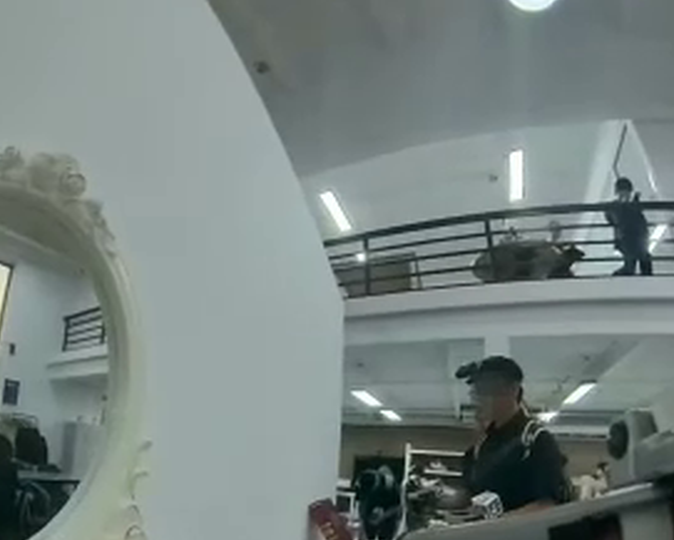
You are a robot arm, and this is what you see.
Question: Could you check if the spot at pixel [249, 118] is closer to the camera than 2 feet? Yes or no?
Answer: no

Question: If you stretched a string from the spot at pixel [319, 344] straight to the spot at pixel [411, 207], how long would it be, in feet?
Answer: 11 feet

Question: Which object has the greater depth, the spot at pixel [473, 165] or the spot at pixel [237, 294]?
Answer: the spot at pixel [473, 165]

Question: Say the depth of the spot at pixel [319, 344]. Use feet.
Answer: 6 feet

